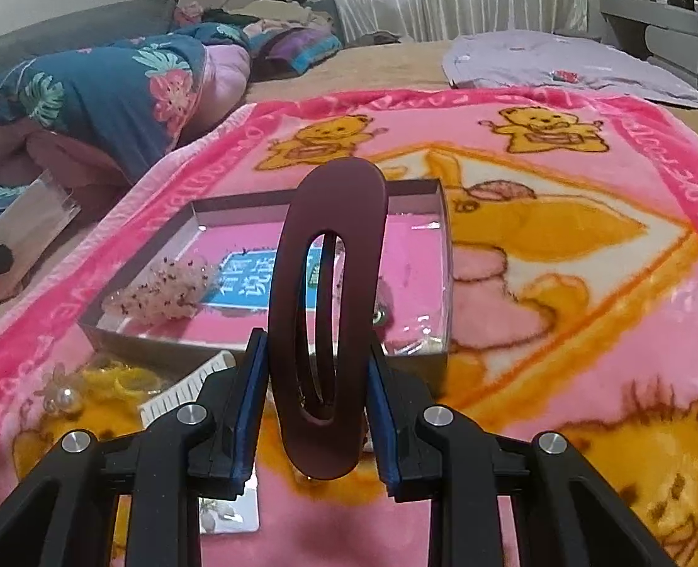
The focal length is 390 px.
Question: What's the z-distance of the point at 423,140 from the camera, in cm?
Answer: 54.5 cm

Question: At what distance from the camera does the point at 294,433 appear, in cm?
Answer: 12.3 cm

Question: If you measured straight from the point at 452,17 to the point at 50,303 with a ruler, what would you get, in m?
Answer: 2.774 m

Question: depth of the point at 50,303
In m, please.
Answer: 0.384 m

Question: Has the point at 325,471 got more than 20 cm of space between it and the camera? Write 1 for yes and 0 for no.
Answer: 0

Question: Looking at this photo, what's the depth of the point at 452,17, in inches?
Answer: 83.8 in

